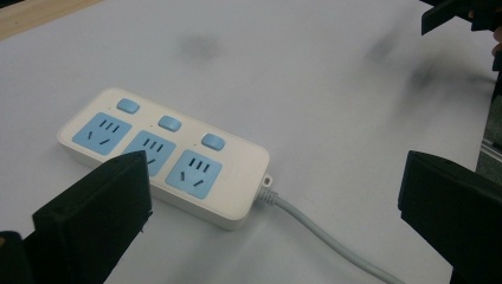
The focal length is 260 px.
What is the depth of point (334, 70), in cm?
33.7
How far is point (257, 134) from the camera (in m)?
0.27
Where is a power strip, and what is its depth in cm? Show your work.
Location: (207, 166)
Edges: (78, 113), (256, 194)
Size in the image = sqrt((256 - 78)^2 + (194 - 113)^2) = 196 px
Physical size: about 16.5 cm
Distance from the camera = focal length * physical size / size in the image = 260 * 16.5 / 196 = 21.9 cm
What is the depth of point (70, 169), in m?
0.22
